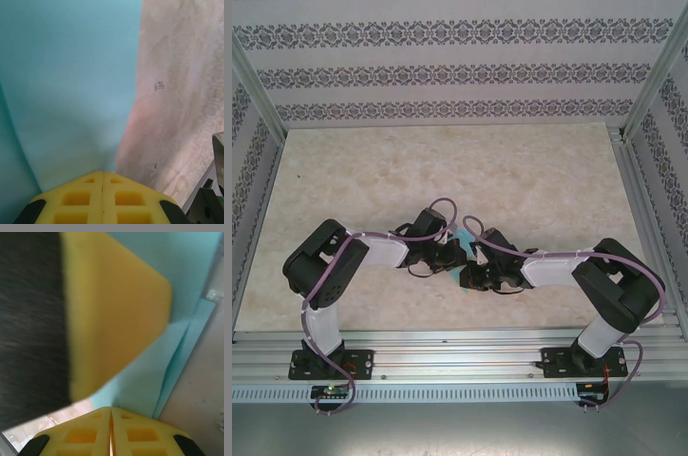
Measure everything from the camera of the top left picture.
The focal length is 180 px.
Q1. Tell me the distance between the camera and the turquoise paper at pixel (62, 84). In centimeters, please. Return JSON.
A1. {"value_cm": 6.5}

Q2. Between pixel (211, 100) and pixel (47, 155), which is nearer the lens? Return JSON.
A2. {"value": "pixel (47, 155)"}

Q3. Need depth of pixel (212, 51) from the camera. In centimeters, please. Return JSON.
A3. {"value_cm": 19.4}

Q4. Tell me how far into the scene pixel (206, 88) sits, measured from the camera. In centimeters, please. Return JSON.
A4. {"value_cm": 21.4}

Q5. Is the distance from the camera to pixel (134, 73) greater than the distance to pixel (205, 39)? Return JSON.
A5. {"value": false}

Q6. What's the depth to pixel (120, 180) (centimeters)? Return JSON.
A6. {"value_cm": 7.9}

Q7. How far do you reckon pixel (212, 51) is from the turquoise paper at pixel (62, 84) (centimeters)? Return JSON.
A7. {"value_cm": 18.4}

